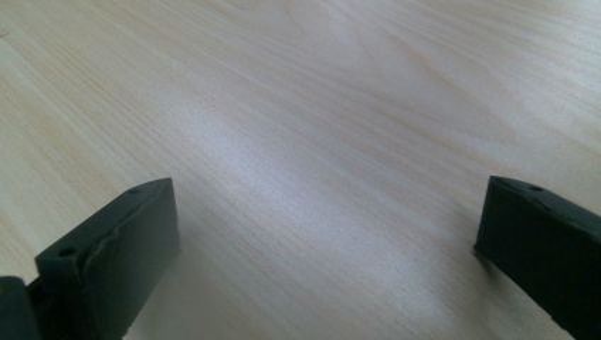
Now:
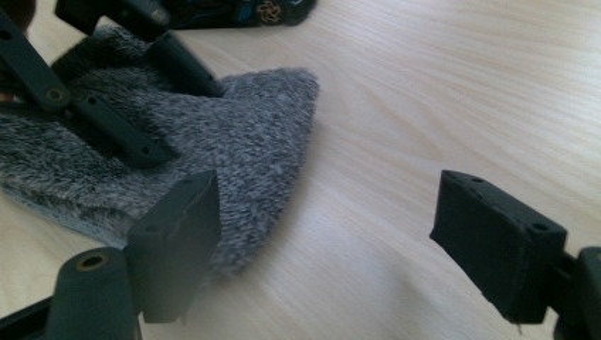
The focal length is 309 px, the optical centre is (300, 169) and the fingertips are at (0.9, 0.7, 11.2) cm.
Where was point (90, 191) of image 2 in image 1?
out of view
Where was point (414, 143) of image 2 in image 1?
[477, 120]
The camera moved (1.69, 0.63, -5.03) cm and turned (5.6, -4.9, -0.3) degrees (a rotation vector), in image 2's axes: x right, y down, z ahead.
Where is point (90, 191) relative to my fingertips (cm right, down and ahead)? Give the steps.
In image 1: out of view, so can't triangulate
Depth by eye ≈ 12.3 cm
Right of the camera = (x - centre x) · depth / focal length = (90 - 300) · 12.3 / 309 = -8.4 cm
Down from the camera = (y - centre y) · depth / focal length = (191 - 169) · 12.3 / 309 = 0.9 cm
Offset = (right, down, depth) - fingertips = (-8.4, 0.9, 12.3) - (0.9, 0.7, 11.2) = (-9.3, 0.2, 1.1) cm
Between the fingers? no
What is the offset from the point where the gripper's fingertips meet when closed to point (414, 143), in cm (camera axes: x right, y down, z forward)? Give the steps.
In image 1: (477, 120)
Lens distortion: small
Corrected for the turn = (477, 120) rotated by (-5.6, 4.9, 0.3) degrees = (512, 150)
Shift in x = 512 - 414 = 98 px
Pixels from centre = 512 - 300 = 212 px
Depth = (focal length · move right - pixels from centre · move ahead) / shift = (309 · 1.69 - 212 · (-5.03)) / 98 = (522.21 - (-1066.36)) / 98 = 1588.57 / 98 = 16.2 cm
Right of the camera = (x - centre x) · depth / focal length = (414 - 300) · 16.2 / 309 = 6.0 cm
Down from the camera = (y - centre y) · depth / focal length = (143 - 169) · 16.2 / 309 = -1.4 cm
Offset = (right, down, depth) - fingertips = (6.0, -1.4, 16.2) - (0.9, 0.7, 11.2) = (5.1, -2.1, 5.0) cm
Between the fingers? no
